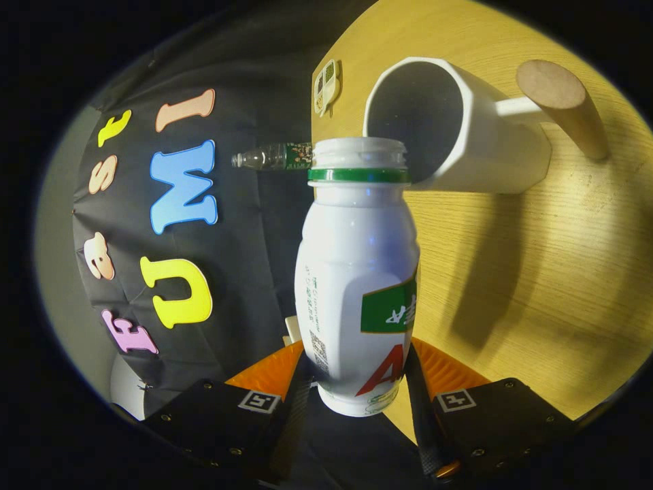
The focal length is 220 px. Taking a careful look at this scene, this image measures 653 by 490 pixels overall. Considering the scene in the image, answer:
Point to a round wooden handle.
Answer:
[554,86]

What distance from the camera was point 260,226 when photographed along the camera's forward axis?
2.416ft

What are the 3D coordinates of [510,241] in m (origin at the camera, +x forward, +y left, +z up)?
(0.141, -0.154, 0.006)

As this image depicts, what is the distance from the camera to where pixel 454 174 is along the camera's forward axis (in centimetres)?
7.8

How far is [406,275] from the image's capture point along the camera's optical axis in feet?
0.25

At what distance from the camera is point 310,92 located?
2.264ft

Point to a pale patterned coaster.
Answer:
[328,84]

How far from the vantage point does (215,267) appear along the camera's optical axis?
0.72 metres

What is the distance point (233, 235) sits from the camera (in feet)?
2.38

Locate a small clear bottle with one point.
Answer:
(267,156)

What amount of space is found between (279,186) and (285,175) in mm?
46

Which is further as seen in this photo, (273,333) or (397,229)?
(273,333)

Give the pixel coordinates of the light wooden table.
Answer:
(567,258)

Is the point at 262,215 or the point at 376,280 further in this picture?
the point at 262,215

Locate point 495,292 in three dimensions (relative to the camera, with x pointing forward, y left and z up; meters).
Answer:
(0.162, -0.158, -0.052)

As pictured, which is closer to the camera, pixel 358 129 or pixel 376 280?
pixel 376 280

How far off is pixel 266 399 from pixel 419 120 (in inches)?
7.49

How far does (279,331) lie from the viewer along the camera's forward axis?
0.79 metres

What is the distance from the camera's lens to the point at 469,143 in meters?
0.06

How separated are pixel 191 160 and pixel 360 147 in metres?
0.85

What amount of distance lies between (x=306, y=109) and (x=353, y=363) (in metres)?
0.90
